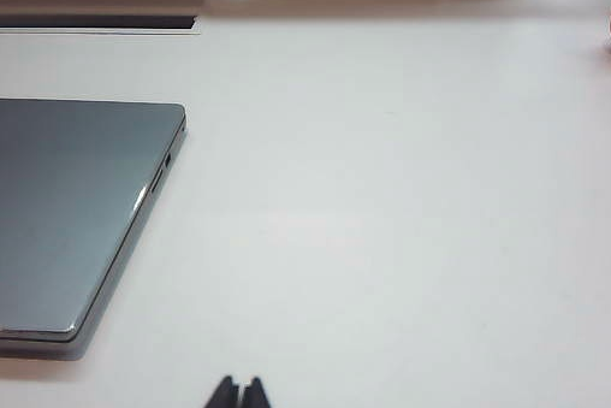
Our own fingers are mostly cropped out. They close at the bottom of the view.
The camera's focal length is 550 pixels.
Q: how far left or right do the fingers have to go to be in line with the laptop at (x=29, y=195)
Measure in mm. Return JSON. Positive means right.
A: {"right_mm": -156}
